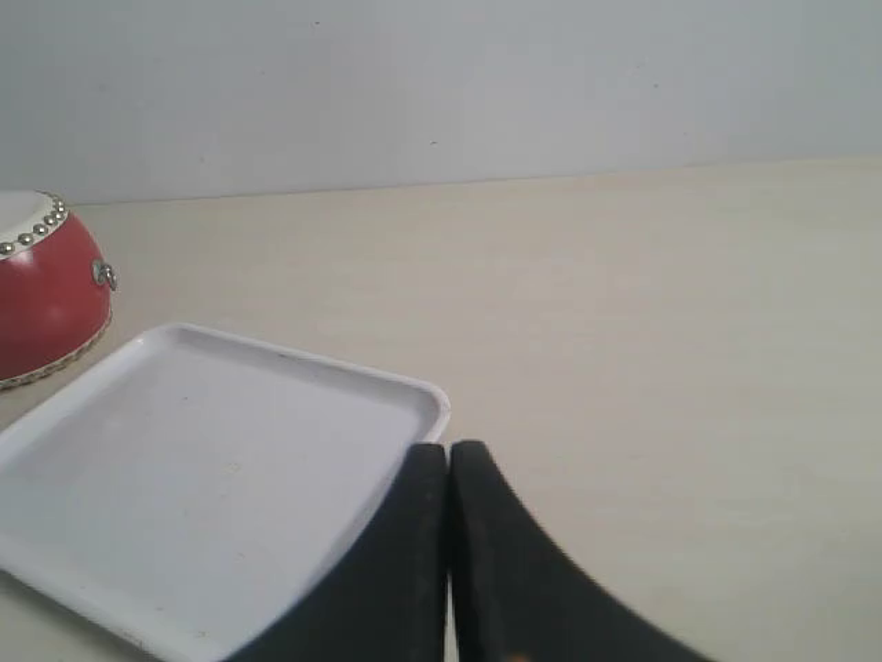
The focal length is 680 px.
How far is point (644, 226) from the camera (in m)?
0.575
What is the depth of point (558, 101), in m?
0.636
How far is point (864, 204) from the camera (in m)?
0.568
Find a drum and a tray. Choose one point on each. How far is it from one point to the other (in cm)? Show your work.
Drum: at (57, 279), depth: about 46.5 cm
Tray: at (188, 486), depth: about 37.7 cm
Difference in the image plane: about 16.8 cm
Depth difference = 46.5 - 37.7 = 8.8 cm
Total distance = sqrt(difference in the image plane^2 + depth difference^2) = sqrt(16.8^2 + 8.8^2) = 19.0 cm
